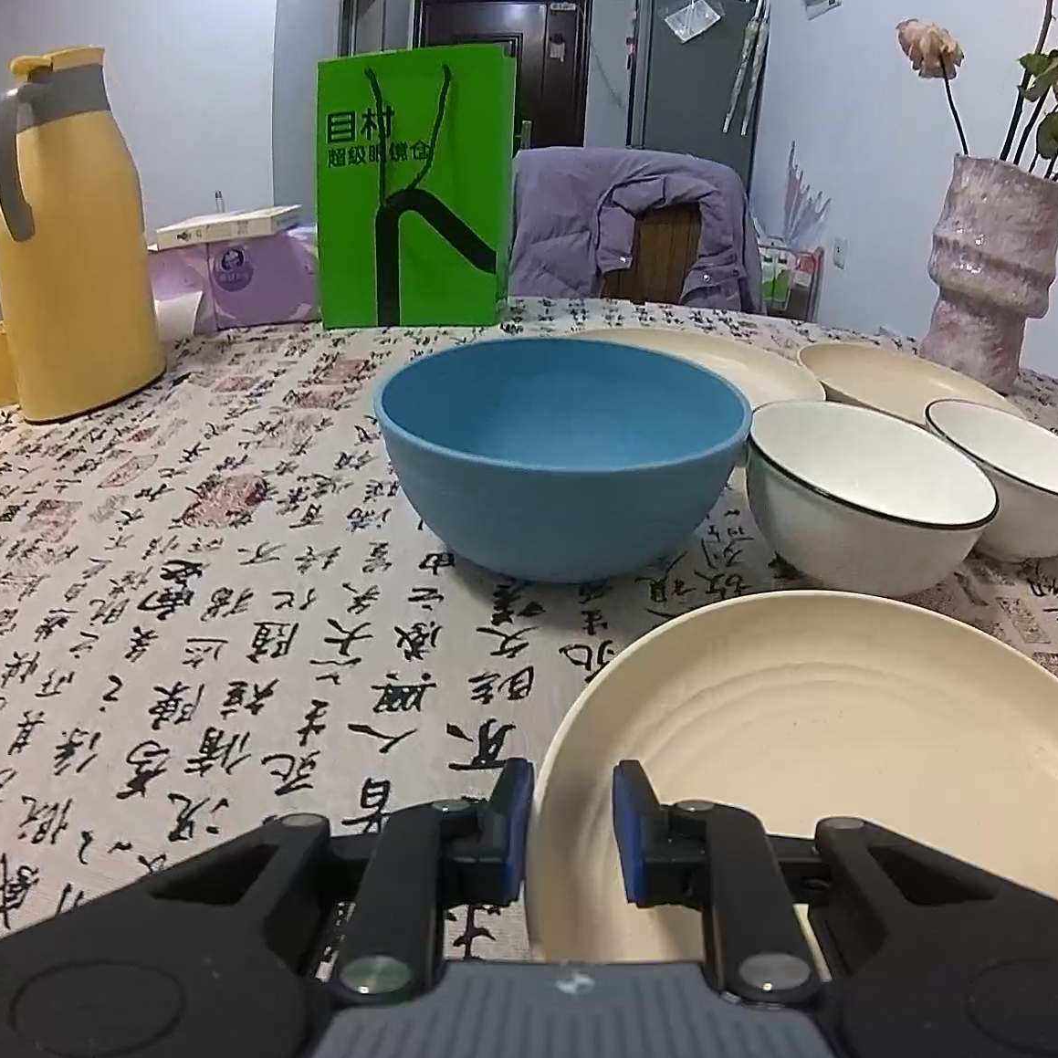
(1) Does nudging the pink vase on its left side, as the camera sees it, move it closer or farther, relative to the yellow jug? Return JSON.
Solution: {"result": "farther"}
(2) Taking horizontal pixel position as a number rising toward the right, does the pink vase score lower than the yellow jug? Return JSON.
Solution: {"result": "no"}
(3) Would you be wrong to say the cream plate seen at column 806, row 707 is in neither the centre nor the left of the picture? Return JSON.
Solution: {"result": "no"}
